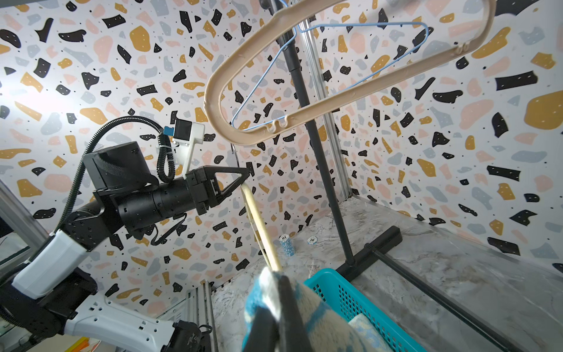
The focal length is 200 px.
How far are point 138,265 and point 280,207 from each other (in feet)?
1.811

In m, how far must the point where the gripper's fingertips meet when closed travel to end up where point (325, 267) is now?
0.614

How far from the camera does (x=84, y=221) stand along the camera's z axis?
292 millimetres

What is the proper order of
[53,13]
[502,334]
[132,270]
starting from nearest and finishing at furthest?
[502,334] → [53,13] → [132,270]

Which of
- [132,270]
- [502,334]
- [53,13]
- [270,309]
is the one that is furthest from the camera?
[132,270]

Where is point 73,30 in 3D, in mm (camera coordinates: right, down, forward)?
(-561, -371, 541)

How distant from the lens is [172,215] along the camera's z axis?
326mm

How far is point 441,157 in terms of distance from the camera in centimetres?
53.8

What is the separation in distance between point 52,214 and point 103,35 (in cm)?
51.1

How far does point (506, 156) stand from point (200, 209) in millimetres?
632

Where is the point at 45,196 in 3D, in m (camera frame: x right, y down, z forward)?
(-0.667, 0.057, 0.567)

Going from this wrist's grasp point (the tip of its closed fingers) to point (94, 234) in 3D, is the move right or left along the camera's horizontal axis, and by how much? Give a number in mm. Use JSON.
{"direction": "left", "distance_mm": 281}

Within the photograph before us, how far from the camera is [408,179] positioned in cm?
65.8

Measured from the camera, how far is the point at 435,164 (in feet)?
1.844

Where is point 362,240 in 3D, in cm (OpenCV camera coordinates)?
(29.6, 21.1, 68.3)

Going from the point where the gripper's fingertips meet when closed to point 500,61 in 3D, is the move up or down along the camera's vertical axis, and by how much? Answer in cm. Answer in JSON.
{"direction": "up", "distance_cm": 25.2}

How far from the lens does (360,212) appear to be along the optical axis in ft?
2.668

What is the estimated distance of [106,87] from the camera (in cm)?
58.6

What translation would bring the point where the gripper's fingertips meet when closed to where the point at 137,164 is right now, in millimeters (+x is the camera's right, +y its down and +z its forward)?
(-207, -65, 195)

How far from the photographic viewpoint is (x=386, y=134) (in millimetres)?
659

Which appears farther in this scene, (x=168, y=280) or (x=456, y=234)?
(x=168, y=280)

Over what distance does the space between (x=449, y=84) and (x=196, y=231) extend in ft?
2.822

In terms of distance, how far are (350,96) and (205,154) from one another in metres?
0.602

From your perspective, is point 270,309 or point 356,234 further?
point 356,234

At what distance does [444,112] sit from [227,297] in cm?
82.3

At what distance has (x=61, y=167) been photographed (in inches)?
22.43

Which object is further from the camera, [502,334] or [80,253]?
[502,334]
